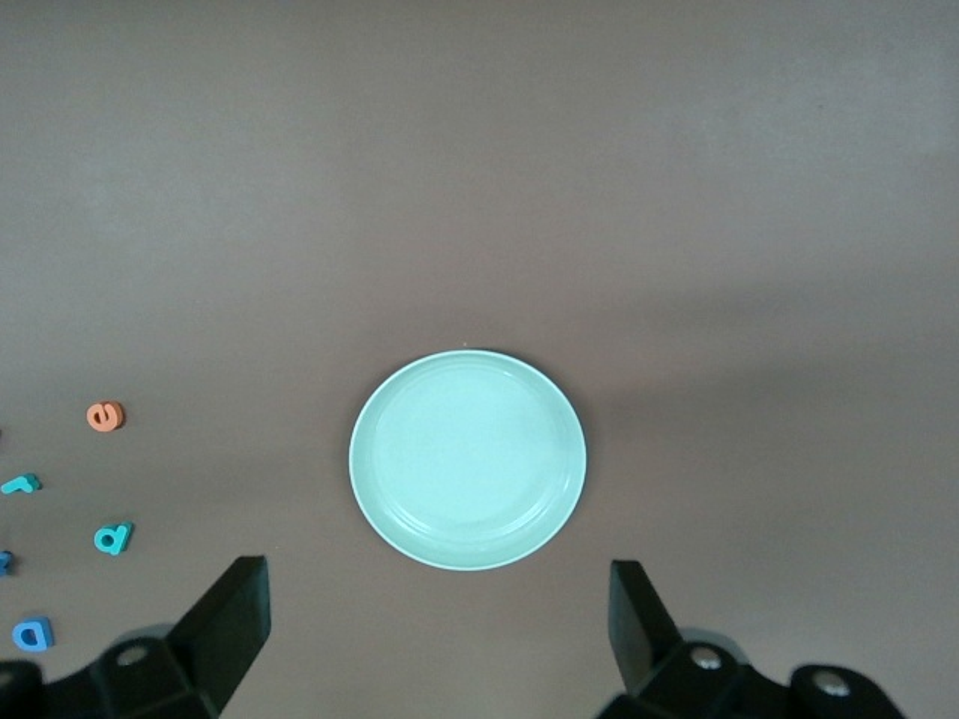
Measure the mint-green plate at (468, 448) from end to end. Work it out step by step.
True span ≈ 19.8 cm
Edges: (349, 460), (585, 460)
Span in the image = 585 - 349 = 236 px
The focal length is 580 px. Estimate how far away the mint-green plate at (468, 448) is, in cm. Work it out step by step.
Distance = focal length * true span / span in the image = 580 * 19.8 / 236 = 48.7 cm
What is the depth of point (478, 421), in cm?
50.0
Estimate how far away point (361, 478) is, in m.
0.49
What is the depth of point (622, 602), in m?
0.13
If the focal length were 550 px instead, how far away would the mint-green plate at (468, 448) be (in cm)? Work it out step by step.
Distance = focal length * true span / span in the image = 550 * 19.8 / 236 = 46.1 cm
